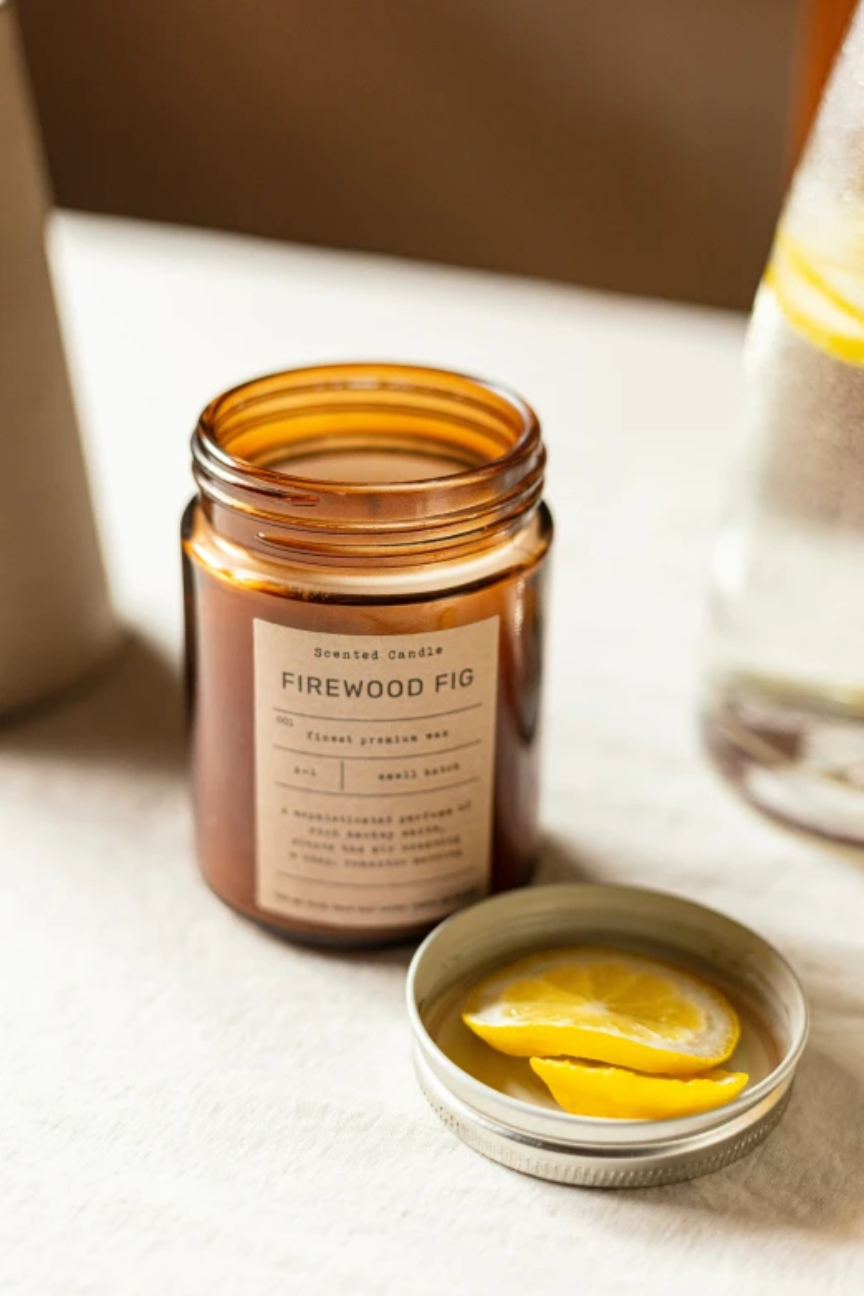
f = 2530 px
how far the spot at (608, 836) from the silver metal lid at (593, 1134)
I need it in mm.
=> 117 mm
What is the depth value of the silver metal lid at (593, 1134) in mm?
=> 433 mm
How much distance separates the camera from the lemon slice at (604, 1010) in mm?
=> 460 mm
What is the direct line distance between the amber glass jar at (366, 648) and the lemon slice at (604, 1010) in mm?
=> 79 mm
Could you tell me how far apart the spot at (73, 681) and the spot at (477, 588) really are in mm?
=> 145 mm
